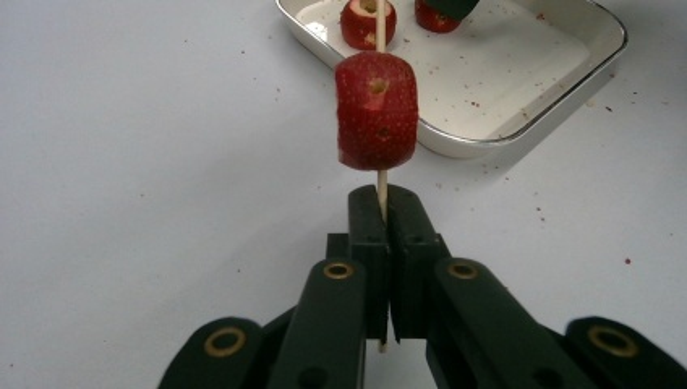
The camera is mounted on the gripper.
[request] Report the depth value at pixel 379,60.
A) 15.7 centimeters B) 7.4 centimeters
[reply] B) 7.4 centimeters
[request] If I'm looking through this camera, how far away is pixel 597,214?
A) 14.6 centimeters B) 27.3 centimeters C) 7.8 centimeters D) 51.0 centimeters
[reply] A) 14.6 centimeters
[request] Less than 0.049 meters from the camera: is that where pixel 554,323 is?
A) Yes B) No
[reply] B) No
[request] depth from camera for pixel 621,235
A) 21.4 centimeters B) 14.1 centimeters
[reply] B) 14.1 centimeters
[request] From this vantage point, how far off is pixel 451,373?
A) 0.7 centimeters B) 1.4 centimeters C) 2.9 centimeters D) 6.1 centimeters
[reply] D) 6.1 centimeters
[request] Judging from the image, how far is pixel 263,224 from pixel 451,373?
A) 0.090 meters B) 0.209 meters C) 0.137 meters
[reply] A) 0.090 meters
